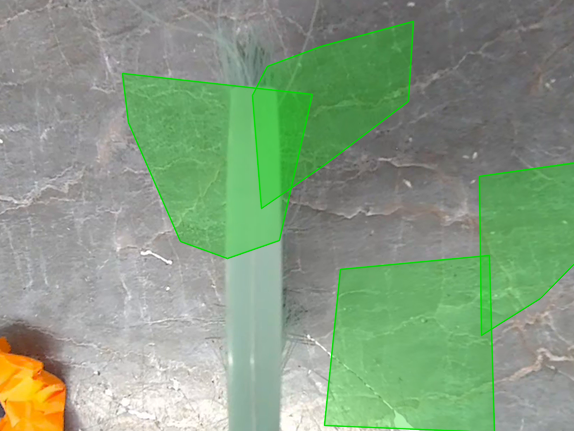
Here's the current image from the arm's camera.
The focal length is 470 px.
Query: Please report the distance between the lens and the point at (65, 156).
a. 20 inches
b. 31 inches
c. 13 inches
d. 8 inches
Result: d. 8 inches
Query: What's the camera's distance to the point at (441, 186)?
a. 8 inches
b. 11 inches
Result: a. 8 inches
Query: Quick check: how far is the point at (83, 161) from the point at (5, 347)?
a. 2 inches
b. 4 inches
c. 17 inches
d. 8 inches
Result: b. 4 inches
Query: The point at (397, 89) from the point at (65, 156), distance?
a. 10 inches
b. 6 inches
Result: b. 6 inches
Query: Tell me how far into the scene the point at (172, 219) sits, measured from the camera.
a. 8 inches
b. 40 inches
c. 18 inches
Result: a. 8 inches
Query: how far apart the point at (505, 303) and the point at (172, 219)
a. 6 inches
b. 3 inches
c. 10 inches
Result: a. 6 inches
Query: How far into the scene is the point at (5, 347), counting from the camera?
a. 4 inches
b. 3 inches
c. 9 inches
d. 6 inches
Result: c. 9 inches
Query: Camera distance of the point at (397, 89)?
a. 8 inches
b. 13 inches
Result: a. 8 inches
